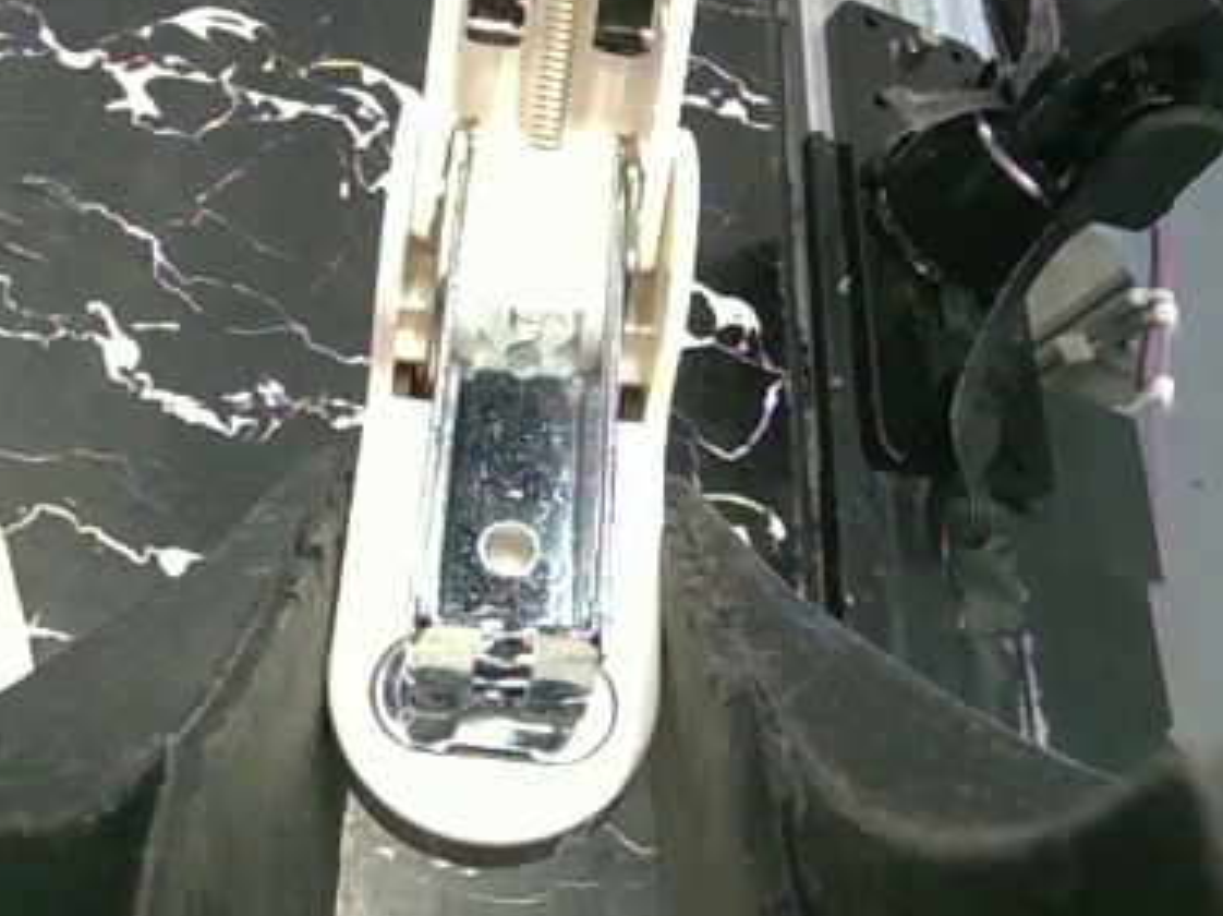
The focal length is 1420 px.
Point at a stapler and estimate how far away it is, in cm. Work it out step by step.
Pixel: (551, 184)
Edges: (392, 171), (695, 198)
Size in pixels = sqrt((695 - 392)^2 + (198 - 171)^2) = 304 px
Real size: about 2.7 cm
Distance from the camera = focal length * real size / size in pixels = 1420 * 2.7 / 304 = 12.6 cm
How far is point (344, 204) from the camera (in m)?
0.409
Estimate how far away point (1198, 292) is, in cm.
55.3
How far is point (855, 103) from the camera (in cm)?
51.3
